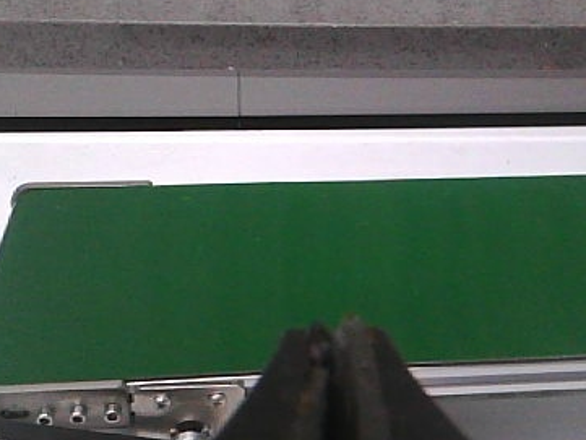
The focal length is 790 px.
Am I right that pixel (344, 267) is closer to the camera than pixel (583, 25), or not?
Yes
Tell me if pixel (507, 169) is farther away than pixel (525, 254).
Yes
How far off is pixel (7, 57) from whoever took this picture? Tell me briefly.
The depth is 61.1 cm.
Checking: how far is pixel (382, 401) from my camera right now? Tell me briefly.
Somewhere near 9.0 cm.
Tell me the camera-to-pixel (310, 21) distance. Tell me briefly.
Its depth is about 60.8 cm.
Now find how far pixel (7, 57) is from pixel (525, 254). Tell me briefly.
Somewhere around 41.0 cm.
